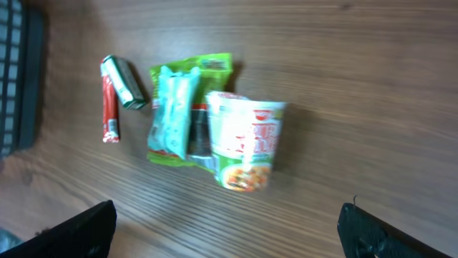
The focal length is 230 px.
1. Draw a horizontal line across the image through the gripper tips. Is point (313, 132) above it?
yes
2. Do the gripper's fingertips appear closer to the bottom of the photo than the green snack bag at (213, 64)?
yes
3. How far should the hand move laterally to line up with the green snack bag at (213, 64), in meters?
0.021 meters left
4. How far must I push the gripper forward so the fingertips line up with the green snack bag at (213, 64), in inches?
10.4 inches
